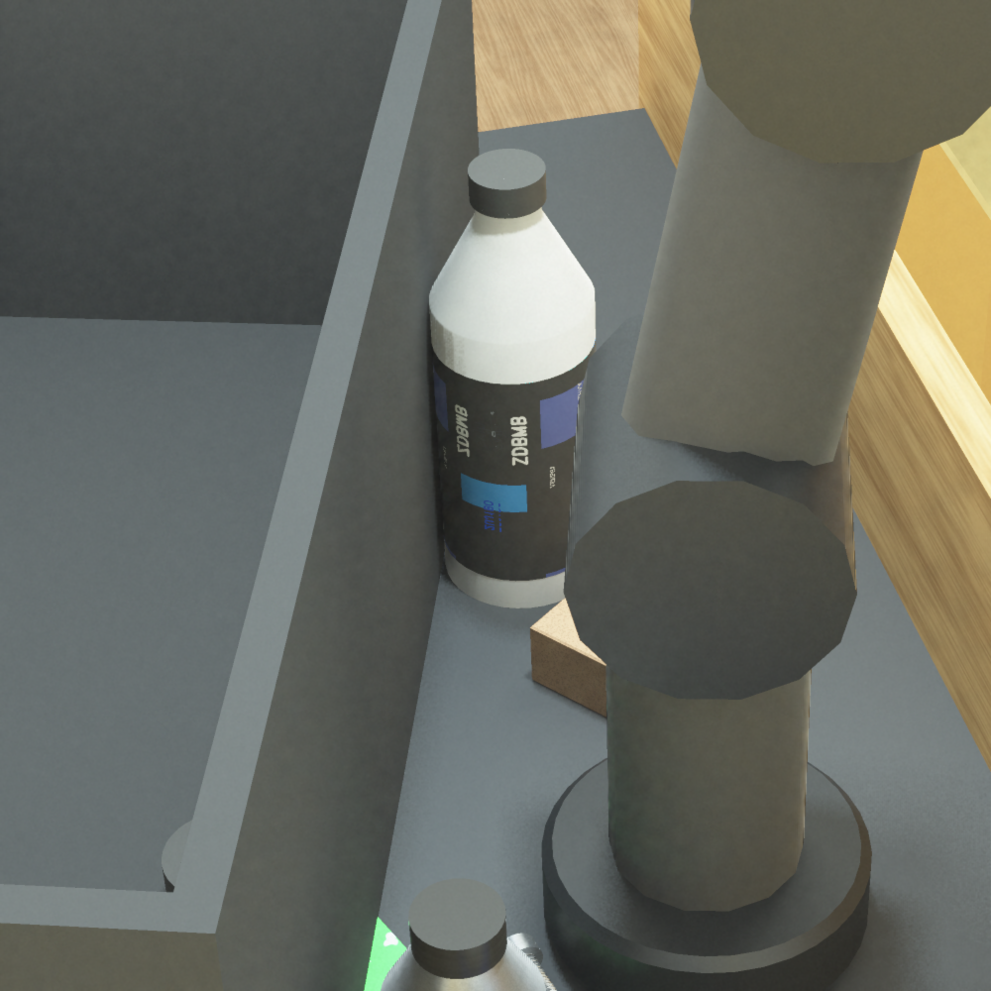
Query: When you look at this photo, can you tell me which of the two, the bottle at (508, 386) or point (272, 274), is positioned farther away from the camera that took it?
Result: Point (272, 274)
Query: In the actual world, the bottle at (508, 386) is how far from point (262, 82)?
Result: About 0.24 m
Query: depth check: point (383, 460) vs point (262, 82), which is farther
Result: Point (262, 82)
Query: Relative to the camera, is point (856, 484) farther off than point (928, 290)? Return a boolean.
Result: False
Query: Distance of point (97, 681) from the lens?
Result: About 1.12 m
